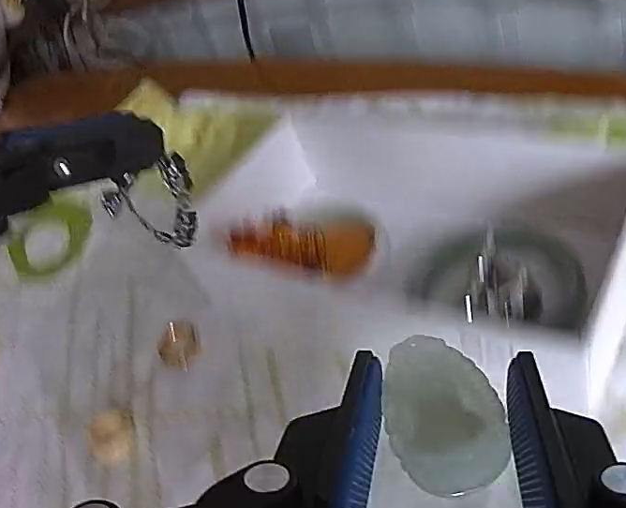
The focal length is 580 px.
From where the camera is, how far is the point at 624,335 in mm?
186

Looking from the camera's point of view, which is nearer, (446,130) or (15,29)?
(446,130)

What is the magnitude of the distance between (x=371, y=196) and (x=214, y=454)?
15.2 cm

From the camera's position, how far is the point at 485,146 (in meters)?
0.232

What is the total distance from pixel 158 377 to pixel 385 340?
0.389 feet

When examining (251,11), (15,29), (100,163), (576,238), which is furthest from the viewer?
(15,29)

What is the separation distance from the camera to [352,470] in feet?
0.286

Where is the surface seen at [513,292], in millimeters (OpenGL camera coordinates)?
(70, -14, -196)

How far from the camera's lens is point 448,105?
1.058 feet

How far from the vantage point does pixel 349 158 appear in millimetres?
294

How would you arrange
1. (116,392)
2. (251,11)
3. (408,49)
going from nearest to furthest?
(116,392), (408,49), (251,11)

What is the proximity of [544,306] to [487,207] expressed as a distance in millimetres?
74

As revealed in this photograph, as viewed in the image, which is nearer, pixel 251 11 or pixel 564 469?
pixel 564 469

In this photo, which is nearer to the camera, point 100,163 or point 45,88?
point 100,163

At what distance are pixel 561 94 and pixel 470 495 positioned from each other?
249mm

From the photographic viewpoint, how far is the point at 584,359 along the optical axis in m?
0.143

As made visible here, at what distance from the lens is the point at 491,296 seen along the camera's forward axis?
20.3cm

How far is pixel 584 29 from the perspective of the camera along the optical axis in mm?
374

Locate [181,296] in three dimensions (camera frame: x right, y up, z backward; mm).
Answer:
(-69, -22, -295)

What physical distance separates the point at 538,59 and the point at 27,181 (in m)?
0.395

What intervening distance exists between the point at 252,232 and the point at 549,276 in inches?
4.90

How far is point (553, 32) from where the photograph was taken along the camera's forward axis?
1.287 feet

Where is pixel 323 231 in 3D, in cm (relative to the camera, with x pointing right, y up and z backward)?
(0.5, 1.1, -26.8)
